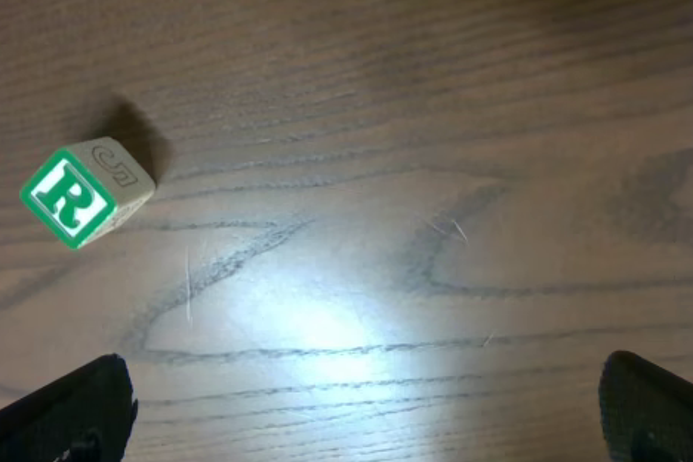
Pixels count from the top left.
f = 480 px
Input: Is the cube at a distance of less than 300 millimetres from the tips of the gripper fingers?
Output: Yes
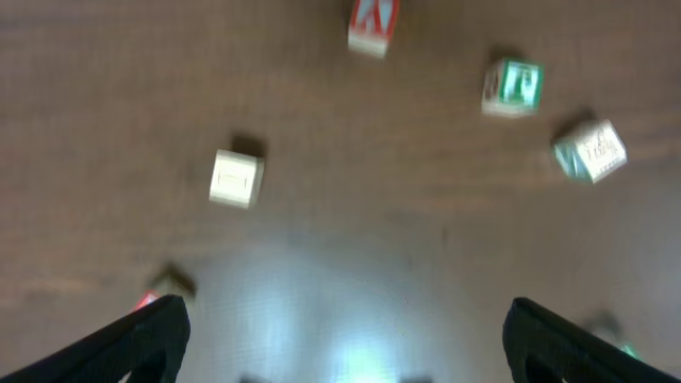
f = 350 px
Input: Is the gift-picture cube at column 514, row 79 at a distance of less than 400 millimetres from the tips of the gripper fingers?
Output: Yes
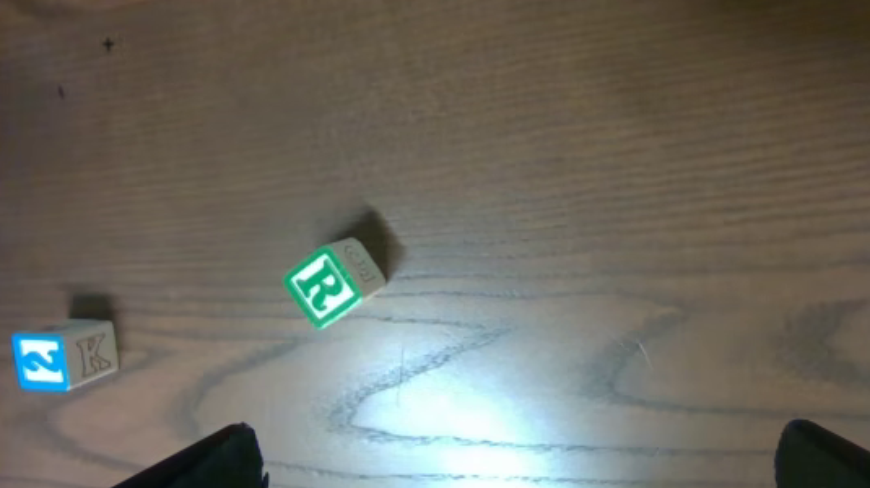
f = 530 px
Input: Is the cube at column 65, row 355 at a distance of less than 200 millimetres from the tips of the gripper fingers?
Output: No
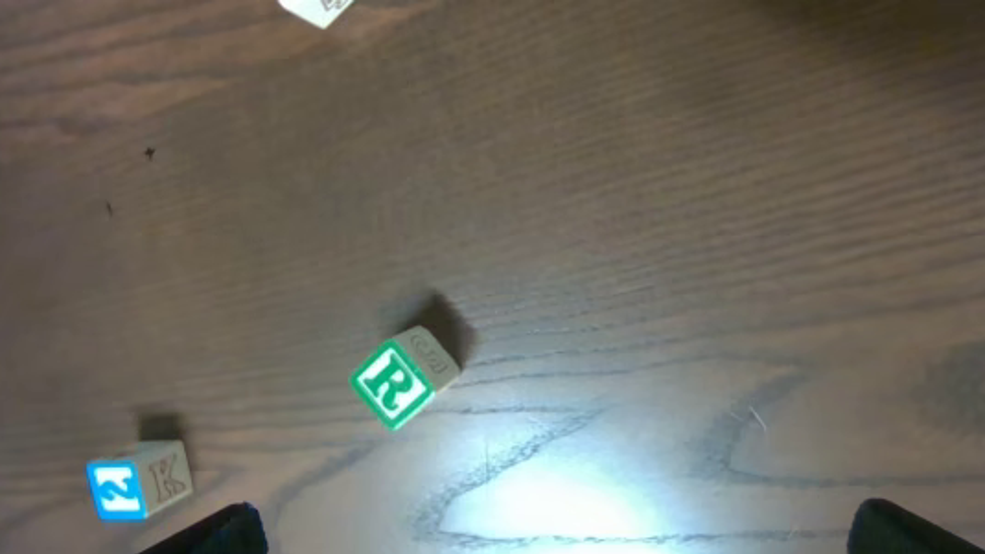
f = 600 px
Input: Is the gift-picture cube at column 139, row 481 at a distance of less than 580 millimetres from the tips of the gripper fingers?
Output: Yes
